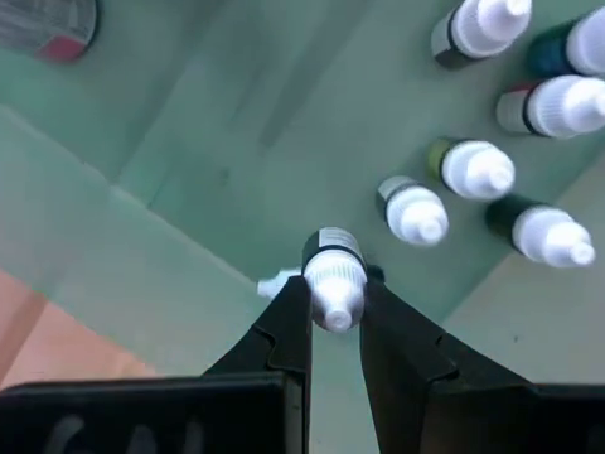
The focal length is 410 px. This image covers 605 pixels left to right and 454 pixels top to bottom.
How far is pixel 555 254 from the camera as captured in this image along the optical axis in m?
0.120

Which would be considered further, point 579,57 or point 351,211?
point 351,211

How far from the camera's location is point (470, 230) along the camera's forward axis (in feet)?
0.540

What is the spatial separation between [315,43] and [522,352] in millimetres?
156

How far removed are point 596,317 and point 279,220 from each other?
0.142 metres

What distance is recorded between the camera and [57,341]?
0.610 feet

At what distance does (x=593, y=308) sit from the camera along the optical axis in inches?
6.69

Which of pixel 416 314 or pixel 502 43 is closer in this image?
pixel 416 314

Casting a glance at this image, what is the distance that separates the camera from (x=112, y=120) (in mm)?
161

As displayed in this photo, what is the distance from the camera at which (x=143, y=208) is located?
0.169 metres

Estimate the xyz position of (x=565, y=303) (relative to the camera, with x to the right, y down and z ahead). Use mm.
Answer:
(112, 32, 170)

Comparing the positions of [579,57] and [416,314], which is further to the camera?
[579,57]

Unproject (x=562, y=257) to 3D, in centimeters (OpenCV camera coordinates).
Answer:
(7.7, 0.9, 11.8)

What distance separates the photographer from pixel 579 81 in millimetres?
110

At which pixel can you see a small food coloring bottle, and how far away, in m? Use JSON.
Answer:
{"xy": [334, 271], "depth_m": 0.100}

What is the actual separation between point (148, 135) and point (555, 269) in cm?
17.4

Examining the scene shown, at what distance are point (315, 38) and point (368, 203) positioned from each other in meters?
0.065

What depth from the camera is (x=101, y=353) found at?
187 millimetres
